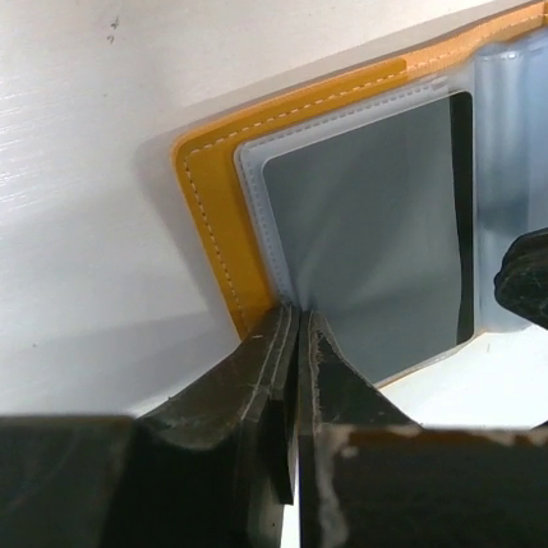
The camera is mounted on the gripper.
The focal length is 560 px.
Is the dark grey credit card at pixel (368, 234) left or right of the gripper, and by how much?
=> 1.8 cm right
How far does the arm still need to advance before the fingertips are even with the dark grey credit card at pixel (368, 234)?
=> ~1.6 cm
